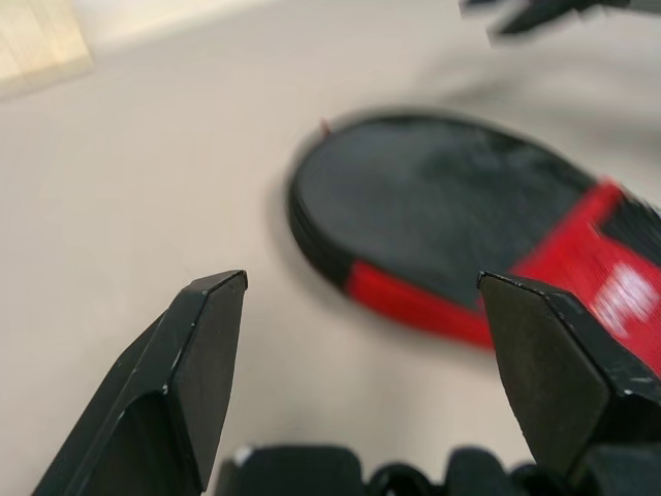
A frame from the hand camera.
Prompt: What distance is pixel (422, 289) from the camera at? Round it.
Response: Around 17 cm

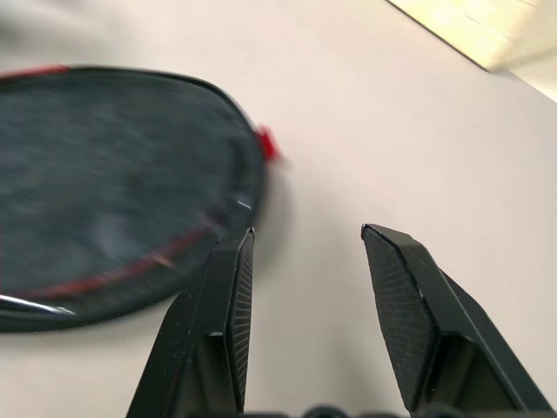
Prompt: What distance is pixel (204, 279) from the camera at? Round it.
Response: Around 7 cm

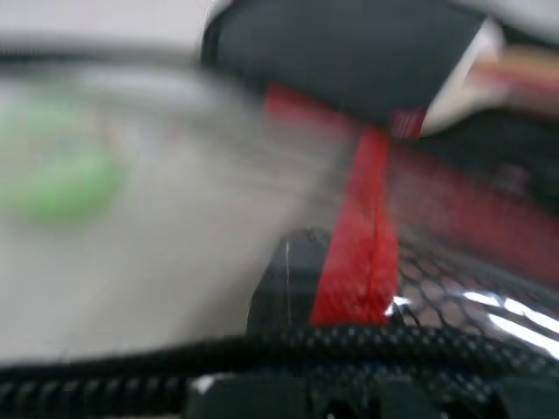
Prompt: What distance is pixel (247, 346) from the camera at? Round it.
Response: Around 7 cm

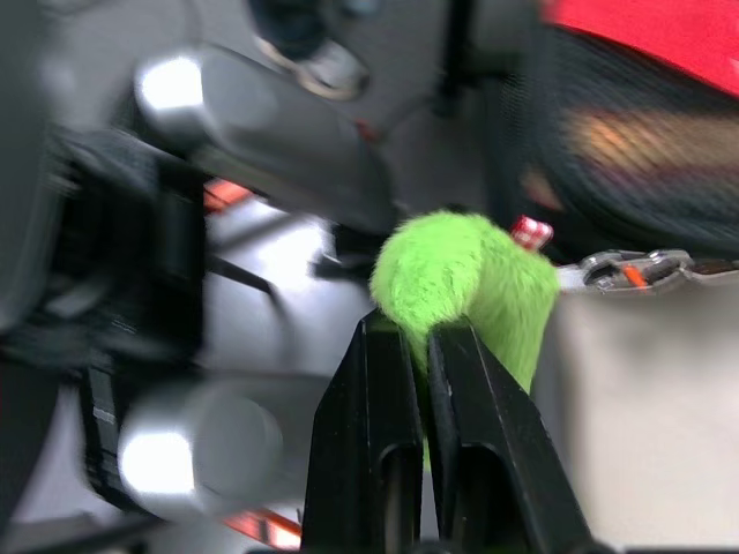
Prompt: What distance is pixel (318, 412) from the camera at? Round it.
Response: Around 7 cm

